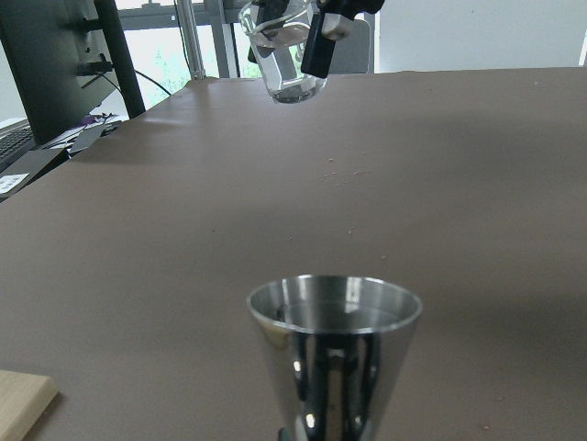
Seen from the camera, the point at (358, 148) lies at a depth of 0.680 m.
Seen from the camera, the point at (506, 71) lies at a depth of 1.033 m.
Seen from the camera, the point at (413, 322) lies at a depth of 0.107 m.
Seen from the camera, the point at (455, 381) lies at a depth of 0.299 m.
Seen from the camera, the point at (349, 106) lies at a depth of 0.879 m.
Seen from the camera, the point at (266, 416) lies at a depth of 0.287 m.
